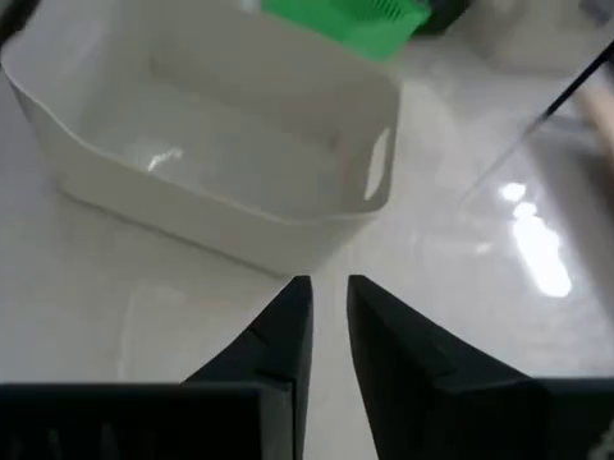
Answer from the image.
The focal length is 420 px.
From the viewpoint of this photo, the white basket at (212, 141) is 12.2 inches away.
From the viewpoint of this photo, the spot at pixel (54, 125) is 7.5 inches away.
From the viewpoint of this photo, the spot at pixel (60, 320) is 8.2 inches away.
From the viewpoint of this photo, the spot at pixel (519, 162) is 16.5 inches away.
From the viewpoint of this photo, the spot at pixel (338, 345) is 9.8 inches away.
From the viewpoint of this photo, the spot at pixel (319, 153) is 13.2 inches away.
